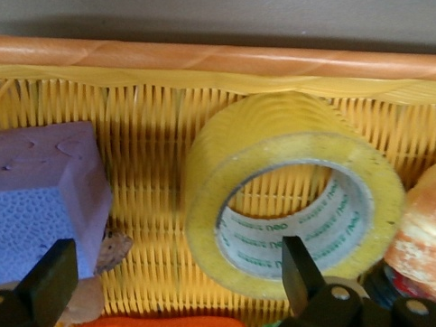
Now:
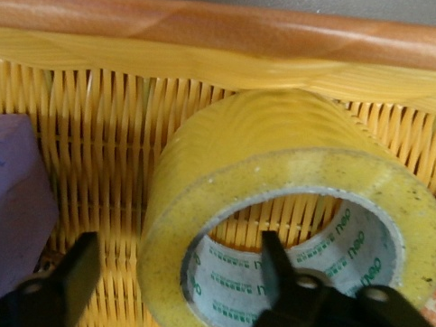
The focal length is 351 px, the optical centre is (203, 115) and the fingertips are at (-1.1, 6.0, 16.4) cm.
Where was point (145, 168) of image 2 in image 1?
[179, 157]
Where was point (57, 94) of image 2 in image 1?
[111, 104]
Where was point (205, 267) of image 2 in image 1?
[229, 229]
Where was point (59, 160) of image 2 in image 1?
[112, 155]
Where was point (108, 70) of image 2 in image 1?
[150, 84]
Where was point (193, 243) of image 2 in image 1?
[223, 204]
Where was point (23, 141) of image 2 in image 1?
[90, 141]
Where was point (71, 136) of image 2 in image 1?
[122, 136]
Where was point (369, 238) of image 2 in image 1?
[350, 198]
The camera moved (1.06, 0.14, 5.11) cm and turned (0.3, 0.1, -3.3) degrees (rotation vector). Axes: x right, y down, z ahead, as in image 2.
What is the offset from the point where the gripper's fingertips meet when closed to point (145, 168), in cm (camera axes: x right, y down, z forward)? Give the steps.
Same point in image 1: (179, 157)
Lens distortion: small
Corrected for the turn = (179, 157) rotated by (-0.3, -0.1, 3.3) degrees = (176, 157)
Parallax in x = 176 − 145 = 31 px
Pixels from centre = 176 − 203 = -27 px
Depth = (focal length × move right − pixels from centre × move ahead) / parallax = (351 × 1.06 − (-27) × 5.11) / 31 = (372.06 − (-137.97)) / 31 = 510.03 / 31 = 16.5 cm
Right of the camera = (x − centre x) × depth / focal length = (145 − 203) × 16.5 / 351 = -2.7 cm
Down from the camera = (y − centre y) × depth / focal length = (168 − 115) × 16.5 / 351 = 2.5 cm
Offset = (right, down, depth) − fingertips = (-2.7, 2.5, 16.5) − (-1.1, 6.0, 16.4) = (-1.6, -3.5, 0.1) cm
Is that point where the fingertips would close? no
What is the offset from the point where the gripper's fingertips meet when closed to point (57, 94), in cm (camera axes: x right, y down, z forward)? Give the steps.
Same point in image 1: (111, 104)
Lens distortion: small
Corrected for the turn = (111, 104) rotated by (-0.3, -0.1, 3.3) degrees = (111, 101)
Parallax in x = 111 − 57 = 54 px
Pixels from centre = 111 − 203 = -92 px
Depth = (focal length × move right − pixels from centre × move ahead) / parallax = (351 × 1.06 − (-92) × 5.11) / 54 = (372.06 − (-470.12)) / 54 = 842.18 / 54 = 15.6 cm
Right of the camera = (x − centre x) × depth / focal length = (57 − 203) × 15.6 / 351 = -6.5 cm
Down from the camera = (y − centre y) × depth / focal length = (94 − 115) × 15.6 / 351 = -0.9 cm
Offset = (right, down, depth) − fingertips = (-6.5, -0.9, 15.6) − (-1.1, 6.0, 16.4) = (-5.4, -6.9, -0.8) cm
Is that point where the fingertips would close? no
